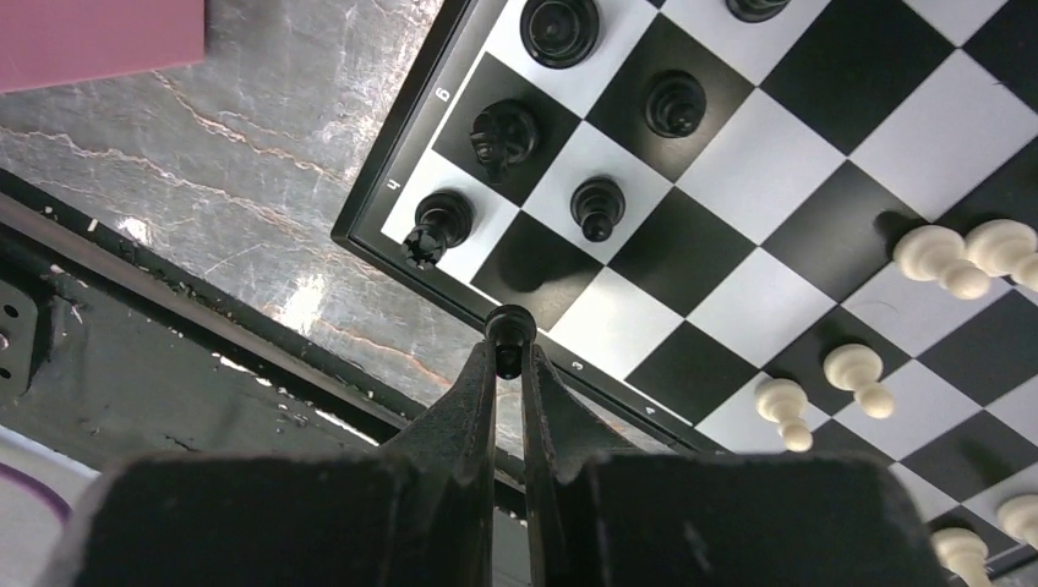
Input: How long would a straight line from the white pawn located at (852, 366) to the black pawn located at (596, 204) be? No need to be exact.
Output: about 0.09 meters
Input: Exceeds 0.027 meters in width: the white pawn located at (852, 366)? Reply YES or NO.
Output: NO
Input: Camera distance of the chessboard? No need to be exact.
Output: about 0.15 meters
